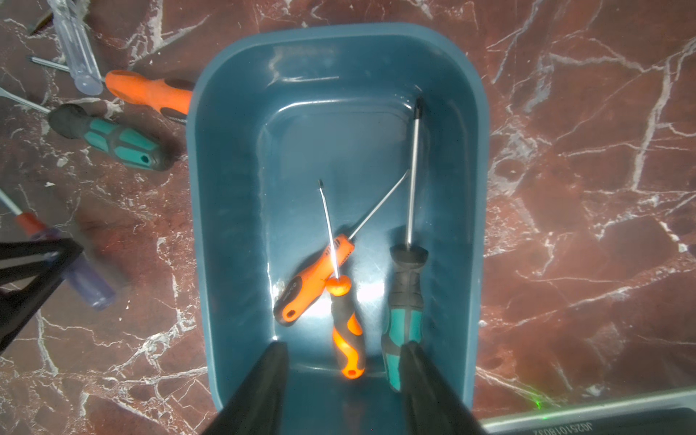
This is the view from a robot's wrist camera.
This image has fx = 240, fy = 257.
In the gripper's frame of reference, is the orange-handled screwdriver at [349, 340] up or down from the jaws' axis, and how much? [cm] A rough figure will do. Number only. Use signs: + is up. -8
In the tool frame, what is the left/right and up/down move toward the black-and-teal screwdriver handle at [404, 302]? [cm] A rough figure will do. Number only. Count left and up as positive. -4, -4
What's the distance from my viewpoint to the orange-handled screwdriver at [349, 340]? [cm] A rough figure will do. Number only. 19
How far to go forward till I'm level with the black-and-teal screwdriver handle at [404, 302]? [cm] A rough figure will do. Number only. 7
